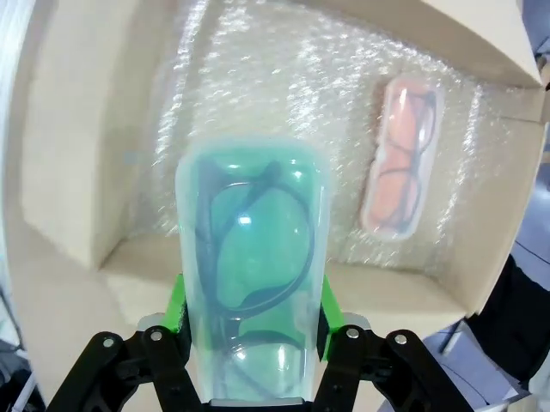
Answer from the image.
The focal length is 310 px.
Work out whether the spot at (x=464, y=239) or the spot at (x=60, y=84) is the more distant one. The spot at (x=464, y=239).
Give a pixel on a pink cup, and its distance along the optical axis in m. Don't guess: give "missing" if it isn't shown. missing
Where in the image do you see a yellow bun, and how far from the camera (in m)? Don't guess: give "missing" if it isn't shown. missing
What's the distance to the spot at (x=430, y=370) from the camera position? 0.080 m.
